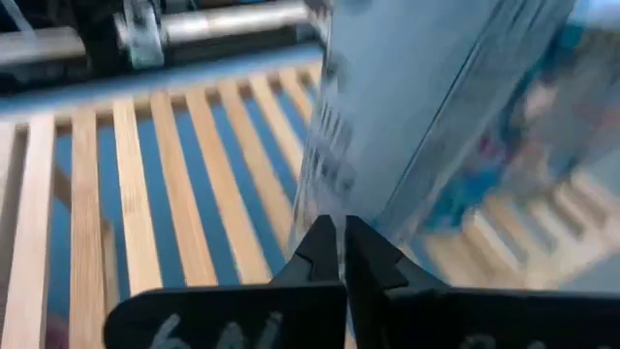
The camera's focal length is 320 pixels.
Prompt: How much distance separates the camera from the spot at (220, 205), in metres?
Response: 0.195 m

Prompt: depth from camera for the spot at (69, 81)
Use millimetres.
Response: 487 mm

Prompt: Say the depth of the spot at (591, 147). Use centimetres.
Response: 16.4 cm

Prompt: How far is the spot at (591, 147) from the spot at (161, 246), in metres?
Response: 0.247 m

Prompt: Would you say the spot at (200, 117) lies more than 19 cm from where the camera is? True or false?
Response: True

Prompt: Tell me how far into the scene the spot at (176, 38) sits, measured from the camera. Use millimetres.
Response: 579 mm

